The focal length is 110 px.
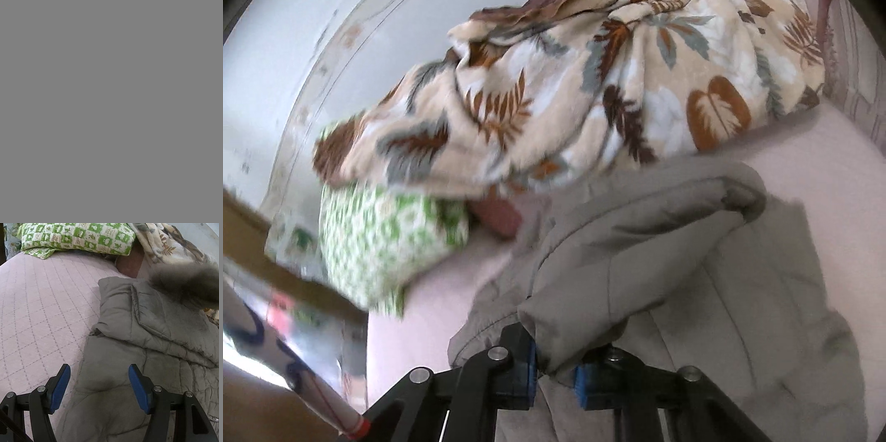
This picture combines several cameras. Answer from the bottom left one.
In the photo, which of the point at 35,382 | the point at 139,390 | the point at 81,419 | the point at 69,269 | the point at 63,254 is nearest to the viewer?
the point at 139,390

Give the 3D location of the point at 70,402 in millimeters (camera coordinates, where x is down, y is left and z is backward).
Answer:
(91, 48, -121)

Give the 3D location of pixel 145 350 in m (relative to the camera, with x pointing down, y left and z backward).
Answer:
(0.031, -0.065, -0.195)

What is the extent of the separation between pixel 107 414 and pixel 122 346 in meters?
0.11

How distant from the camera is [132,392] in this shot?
0.470ft

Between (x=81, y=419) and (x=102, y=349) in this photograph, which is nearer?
(x=81, y=419)

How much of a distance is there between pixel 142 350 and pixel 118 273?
37.9 centimetres

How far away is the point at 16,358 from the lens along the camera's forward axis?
142 mm

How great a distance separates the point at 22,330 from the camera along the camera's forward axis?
17.4 centimetres

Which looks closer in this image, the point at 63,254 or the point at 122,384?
the point at 122,384

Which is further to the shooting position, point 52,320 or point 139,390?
point 52,320

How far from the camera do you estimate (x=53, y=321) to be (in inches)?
8.19

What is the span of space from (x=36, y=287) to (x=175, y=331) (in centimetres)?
35.5

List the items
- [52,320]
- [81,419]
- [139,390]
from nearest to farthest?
1. [139,390]
2. [81,419]
3. [52,320]

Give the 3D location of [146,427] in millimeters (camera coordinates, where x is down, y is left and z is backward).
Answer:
(133, -56, -114)

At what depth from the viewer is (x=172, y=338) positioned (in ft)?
0.65

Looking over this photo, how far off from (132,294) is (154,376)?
168mm

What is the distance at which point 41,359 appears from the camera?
0.16 metres

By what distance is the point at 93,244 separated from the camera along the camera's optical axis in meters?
0.32

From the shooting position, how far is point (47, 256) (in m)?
0.34

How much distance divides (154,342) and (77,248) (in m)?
0.43

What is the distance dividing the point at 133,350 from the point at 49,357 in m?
0.14

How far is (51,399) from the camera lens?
5.7cm
